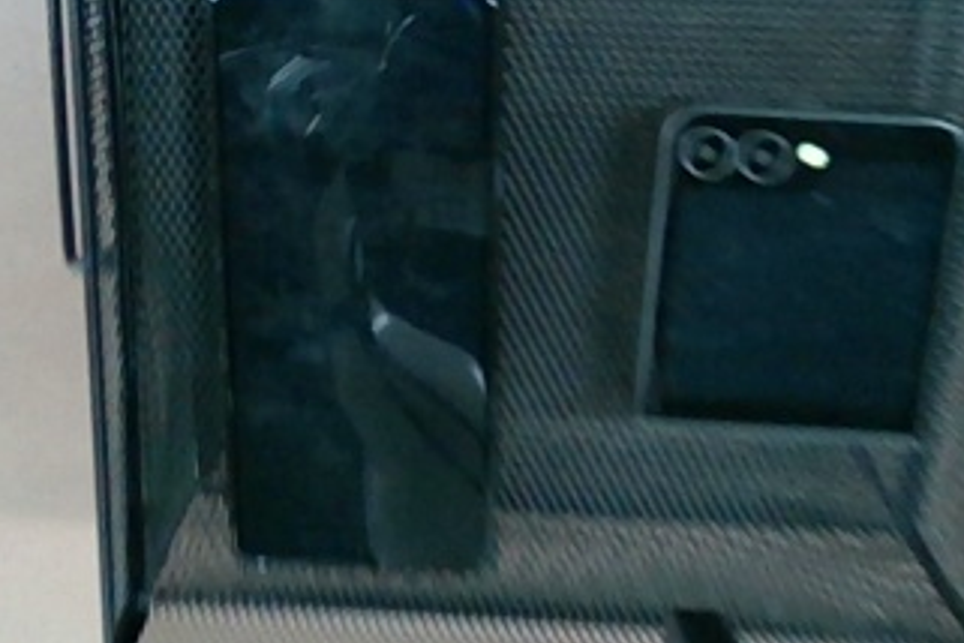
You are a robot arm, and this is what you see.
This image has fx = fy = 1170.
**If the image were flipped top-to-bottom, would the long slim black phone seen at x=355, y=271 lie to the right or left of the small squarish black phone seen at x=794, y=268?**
Left.

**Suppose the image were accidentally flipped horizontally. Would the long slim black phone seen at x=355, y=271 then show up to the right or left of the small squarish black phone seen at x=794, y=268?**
Right.

